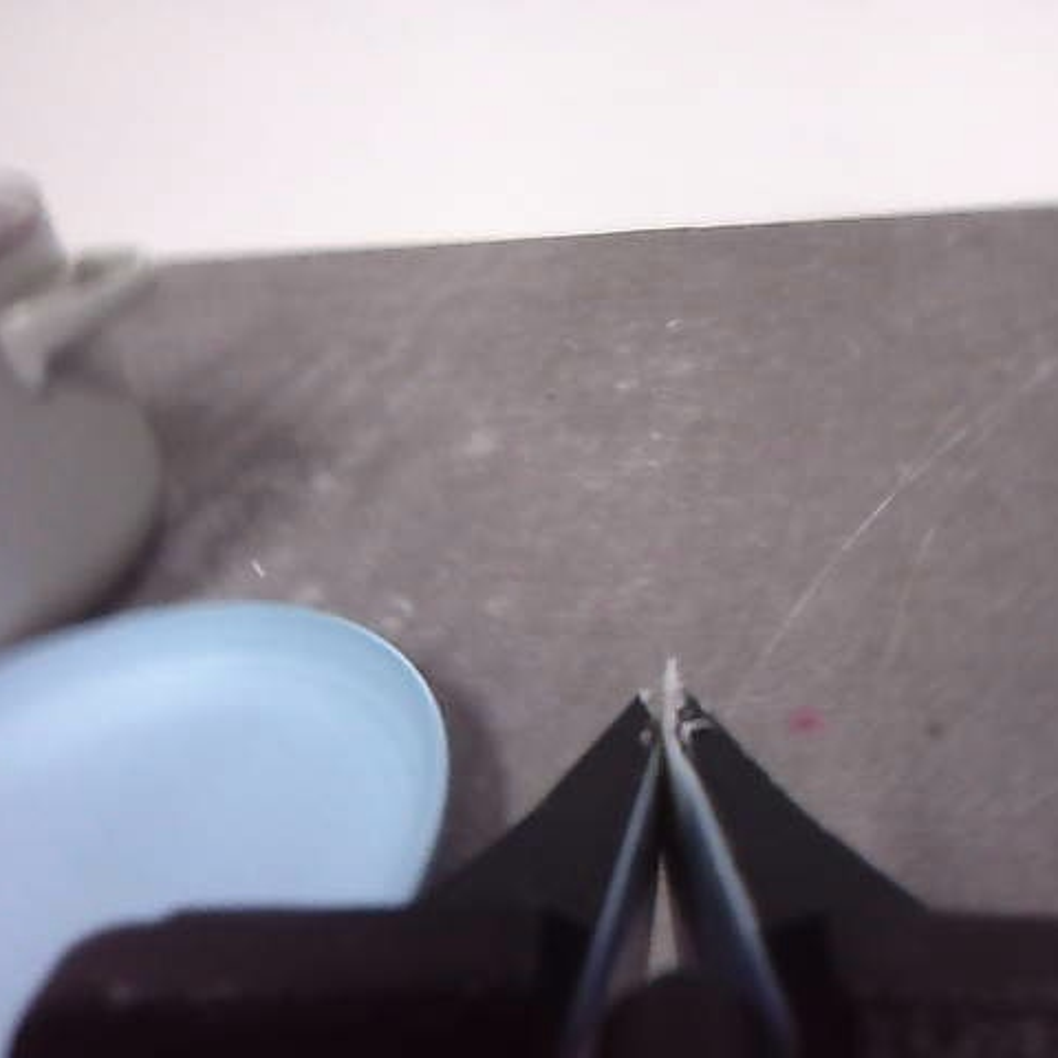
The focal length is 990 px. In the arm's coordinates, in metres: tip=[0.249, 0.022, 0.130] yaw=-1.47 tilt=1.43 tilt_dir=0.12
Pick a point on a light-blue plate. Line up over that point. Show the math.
Light-blue plate: at (155, 761)
Going straight down, the gripper lands: below the picture
Offset right in the picture ~ -0.169 m
Offset up in the picture ~ 0.129 m
Picture right, in the arm's axes = (cos(yaw), sin(yaw)) = (cos(-1.47), sin(-1.47)) = (0.101, -0.995)
Picture up, in the arm's axes = (-sin(yaw), cos(yaw)) = (0.995, 0.101)
Move = offset right * picture right + offset up * picture up = -0.169 * (0.101, -0.995) + 0.129 * (0.995, 0.101) = (0.111, 0.181) m
New position = tip + move = (0.249, 0.022) + (0.111, 0.181) = (0.360, 0.203) m
Length of the move = sqrt(0.111**2 + 0.181**2) = 0.212 m
Already lined up (within 0.02 m)? 0.212 >= 0.02, so no
